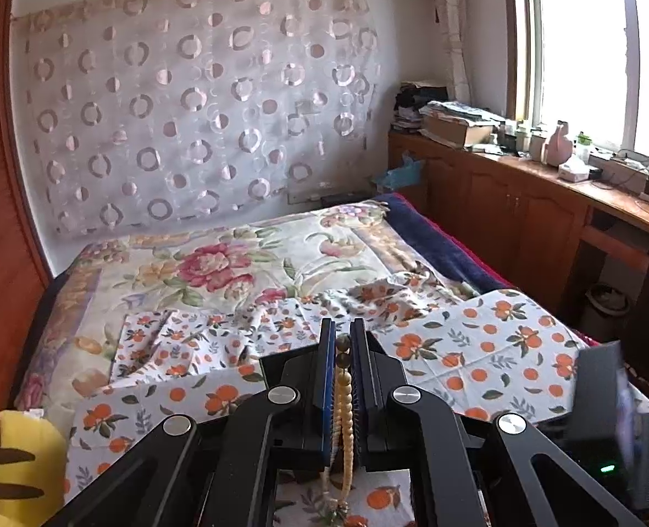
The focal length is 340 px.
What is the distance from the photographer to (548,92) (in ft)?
4.751

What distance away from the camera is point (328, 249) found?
3.933ft

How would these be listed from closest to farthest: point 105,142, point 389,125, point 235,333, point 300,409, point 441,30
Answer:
point 300,409, point 235,333, point 105,142, point 441,30, point 389,125

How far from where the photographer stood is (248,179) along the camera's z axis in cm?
203.8

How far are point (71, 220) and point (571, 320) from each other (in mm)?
2897

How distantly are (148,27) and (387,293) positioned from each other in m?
1.882

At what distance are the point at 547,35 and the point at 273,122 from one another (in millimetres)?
1758

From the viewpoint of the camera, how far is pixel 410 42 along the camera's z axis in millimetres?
1917

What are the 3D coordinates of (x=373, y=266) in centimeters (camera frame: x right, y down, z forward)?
(15.9, 0.9, 109.6)

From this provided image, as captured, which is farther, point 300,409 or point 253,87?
point 253,87

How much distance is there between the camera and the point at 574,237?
3.619 ft

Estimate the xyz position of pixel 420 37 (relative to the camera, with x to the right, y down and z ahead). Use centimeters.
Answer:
(66.0, -158.0, 191.8)

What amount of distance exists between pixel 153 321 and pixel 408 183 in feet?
5.119

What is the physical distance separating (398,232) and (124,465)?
1322 mm

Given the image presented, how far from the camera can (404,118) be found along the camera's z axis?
6.846 ft

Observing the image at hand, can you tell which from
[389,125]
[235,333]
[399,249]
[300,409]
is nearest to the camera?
[300,409]

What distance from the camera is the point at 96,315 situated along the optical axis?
824mm

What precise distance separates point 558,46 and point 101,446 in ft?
7.567

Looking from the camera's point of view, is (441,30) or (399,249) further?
(441,30)

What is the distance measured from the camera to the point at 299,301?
0.943 meters

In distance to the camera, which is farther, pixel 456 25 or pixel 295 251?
pixel 456 25

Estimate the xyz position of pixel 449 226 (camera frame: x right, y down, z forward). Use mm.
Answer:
(726, -213, 1862)

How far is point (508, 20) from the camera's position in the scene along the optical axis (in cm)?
136.7
